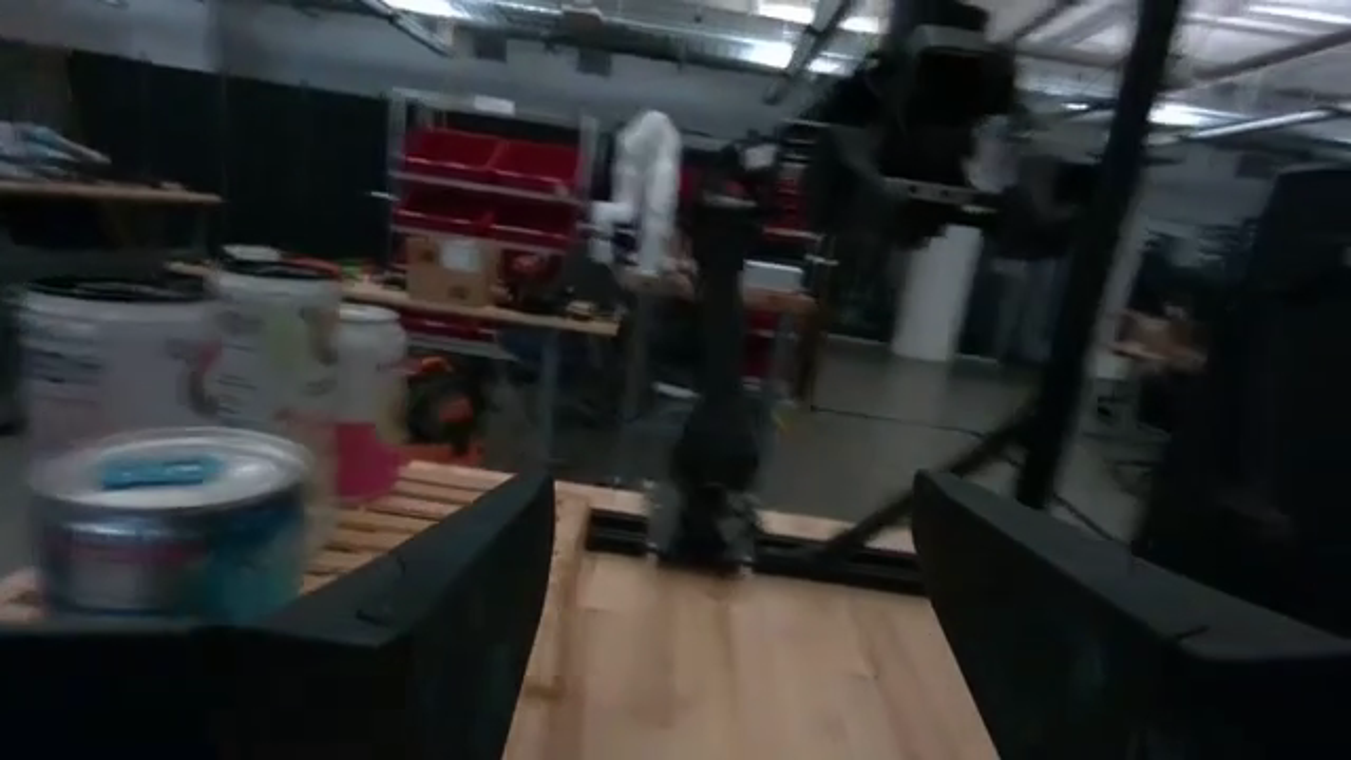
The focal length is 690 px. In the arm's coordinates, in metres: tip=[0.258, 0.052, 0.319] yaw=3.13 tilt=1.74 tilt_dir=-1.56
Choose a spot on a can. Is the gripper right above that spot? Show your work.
Can: at (372, 340)
Spot straight below the gripper: below the image
Error right in the image ≈ -0.199 m
Error up in the image ≈ 0.313 m
Image right, in the arm's axes = (cos(yaw), sin(yaw)) = (cos(3.13), sin(3.13)) = (-1.000, 0.012)
Image up, in the arm's axes = (-sin(yaw), cos(yaw)) = (-0.012, -1.000)
Move = error right · image right + error up · image up = -0.199 · (-1.000, 0.012) + 0.313 · (-0.012, -1.000) = (0.195, -0.315) m
New position = tip + move = (0.258, 0.052) + (0.195, -0.315) = (0.453, -0.263) m
Length of the move = √(0.195² + (-0.315)²) = 0.370 m
Lined up (within 0.02 m)? 0.370 ≥ 0.02, so no
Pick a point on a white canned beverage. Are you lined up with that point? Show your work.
White canned beverage: at (115, 334)
Spot straight below the gripper: below the image
Error right in the image ≈ -0.202 m
Error up in the image ≈ 0.123 m
Image right, in the arm's axes = (cos(yaw), sin(yaw)) = (cos(3.13), sin(3.13)) = (-1.000, 0.012)
Image up, in the arm's axes = (-sin(yaw), cos(yaw)) = (-0.012, -1.000)
Move = error right · image right + error up · image up = -0.202 · (-1.000, 0.012) + 0.123 · (-0.012, -1.000) = (0.201, -0.125) m
New position = tip + move = (0.258, 0.052) + (0.201, -0.125) = (0.459, -0.073) m
Length of the move = √(0.201² + (-0.125)²) = 0.237 m
Lined up (within 0.02 m)? 0.237 ≥ 0.02, so no
